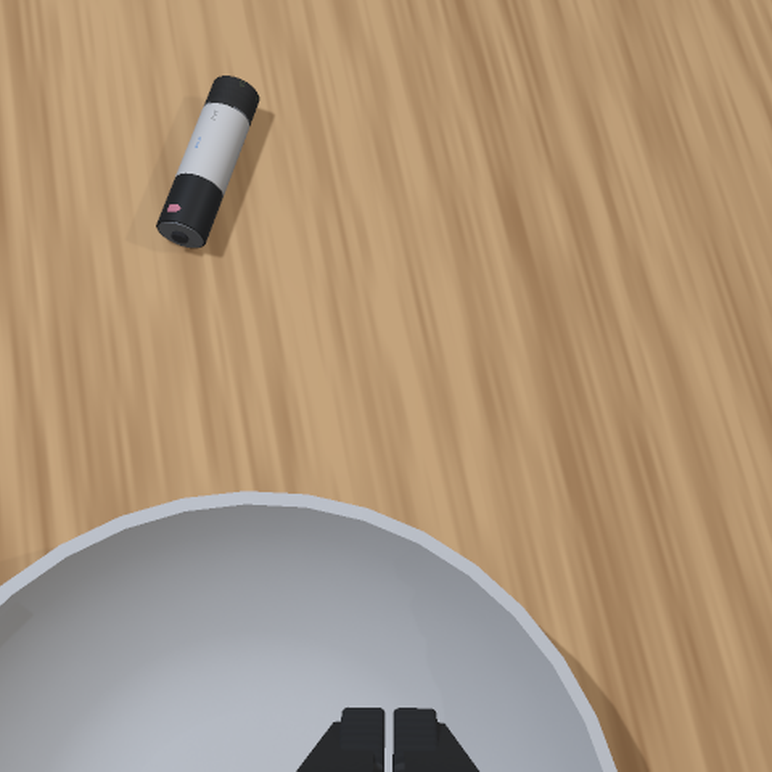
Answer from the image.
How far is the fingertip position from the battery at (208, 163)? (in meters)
0.190

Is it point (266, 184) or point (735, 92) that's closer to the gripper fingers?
point (266, 184)

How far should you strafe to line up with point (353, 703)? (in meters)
left by 0.009

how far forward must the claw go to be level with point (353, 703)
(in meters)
0.110

